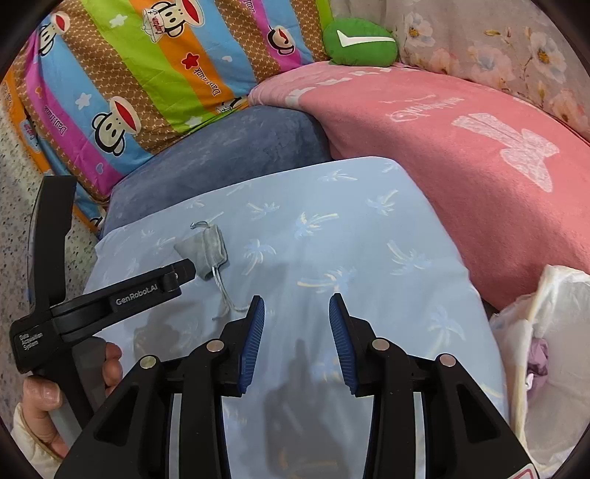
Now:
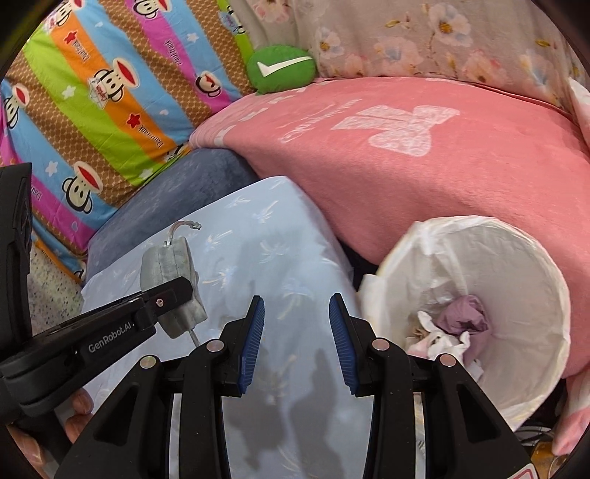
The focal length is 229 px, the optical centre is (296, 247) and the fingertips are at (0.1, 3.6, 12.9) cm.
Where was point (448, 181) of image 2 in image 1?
[569, 229]
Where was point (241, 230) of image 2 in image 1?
[351, 216]
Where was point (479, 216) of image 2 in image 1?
[585, 273]
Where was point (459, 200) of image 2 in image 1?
[574, 251]
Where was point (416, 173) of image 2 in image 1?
[547, 210]
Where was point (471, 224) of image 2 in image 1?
[580, 279]
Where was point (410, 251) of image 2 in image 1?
[546, 297]
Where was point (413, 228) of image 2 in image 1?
[547, 272]
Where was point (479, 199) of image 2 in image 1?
[588, 257]
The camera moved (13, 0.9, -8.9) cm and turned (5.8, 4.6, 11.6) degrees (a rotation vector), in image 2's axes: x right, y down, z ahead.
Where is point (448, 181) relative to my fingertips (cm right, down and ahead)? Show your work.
In image 1: (569, 229)
Lens distortion: too large to triangulate
Estimated depth ≈ 24.3 cm
Right of the camera ≈ 19.9 cm
Down from the camera ≈ -8.7 cm
Offset = (right, down, depth) - fingertips = (19.9, -8.7, 24.3) - (0.1, 3.6, 12.9) = (19.8, -12.3, 11.4) cm
Is that point where the fingertips would close? no
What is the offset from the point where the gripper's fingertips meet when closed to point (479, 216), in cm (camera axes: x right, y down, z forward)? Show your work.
In image 1: (585, 273)
Lens distortion: too large to triangulate
Estimated depth ≈ 21.0 cm
Right of the camera ≈ 22.2 cm
Down from the camera ≈ -3.8 cm
Offset = (right, down, depth) - fingertips = (22.2, -3.8, 21.0) - (0.1, 3.6, 12.9) = (22.1, -7.4, 8.1) cm
Is that point where the fingertips would close? no
